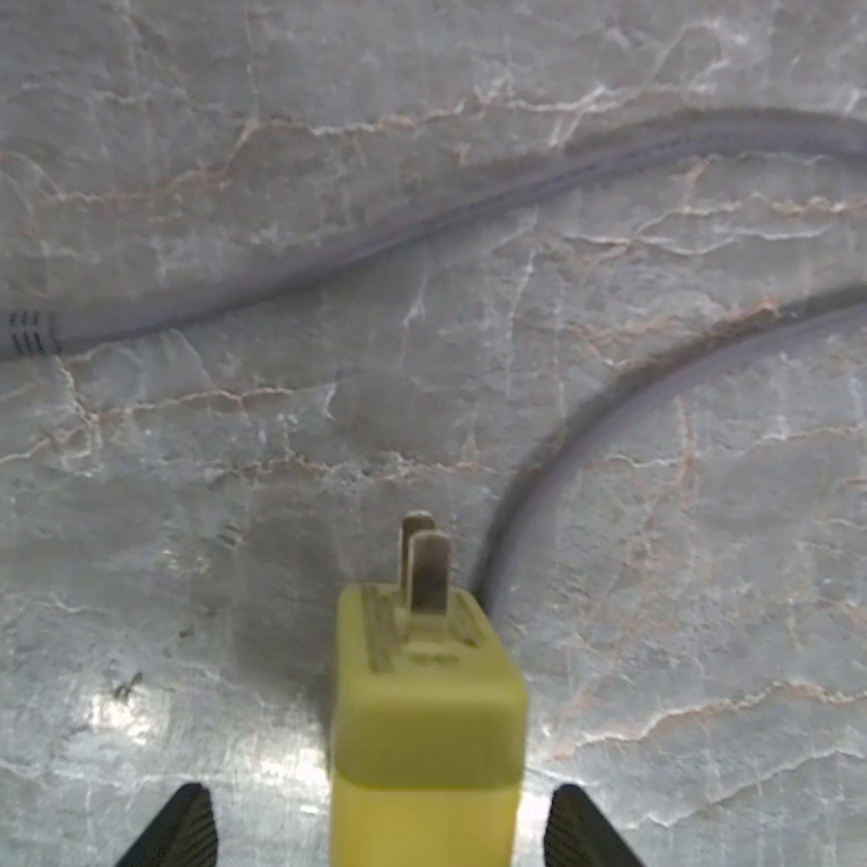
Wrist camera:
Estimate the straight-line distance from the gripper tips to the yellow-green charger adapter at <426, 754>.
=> My estimate: 20 mm.
